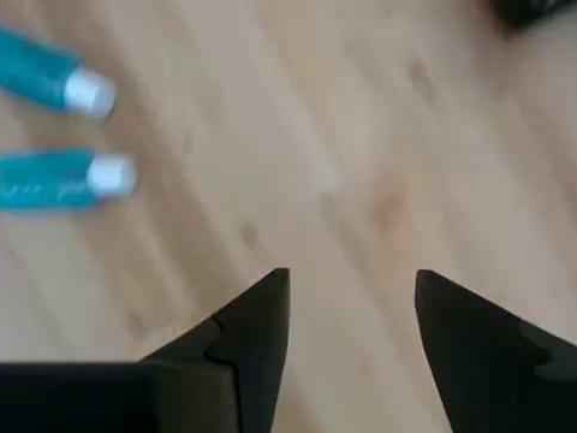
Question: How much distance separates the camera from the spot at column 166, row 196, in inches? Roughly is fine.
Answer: 11 inches.

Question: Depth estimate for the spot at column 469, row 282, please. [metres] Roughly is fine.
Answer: 0.26 metres.

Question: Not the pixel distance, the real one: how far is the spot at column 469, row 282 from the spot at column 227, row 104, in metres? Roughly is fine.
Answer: 0.21 metres.

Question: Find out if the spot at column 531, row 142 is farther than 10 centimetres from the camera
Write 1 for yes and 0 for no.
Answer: 1

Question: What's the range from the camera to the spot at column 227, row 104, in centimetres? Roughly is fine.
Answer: 27 centimetres.

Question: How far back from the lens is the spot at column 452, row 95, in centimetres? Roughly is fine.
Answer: 26 centimetres.

